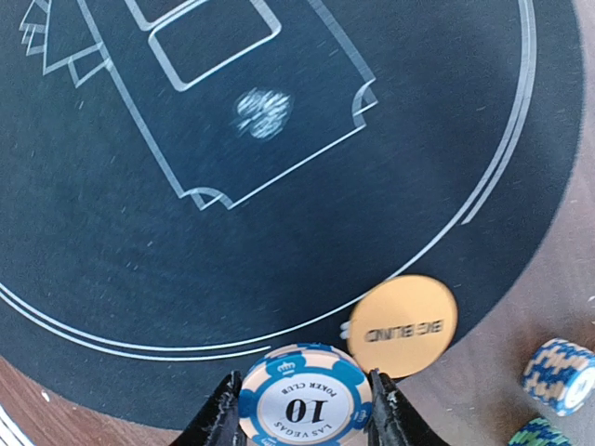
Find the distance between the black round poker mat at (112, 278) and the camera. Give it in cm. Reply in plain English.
From the viewpoint of this photo, the black round poker mat at (112, 278) is 11.7 cm away.
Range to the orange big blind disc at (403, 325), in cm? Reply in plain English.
The camera is separated from the orange big blind disc at (403, 325) by 12.3 cm.
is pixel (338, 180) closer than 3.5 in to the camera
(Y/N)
N
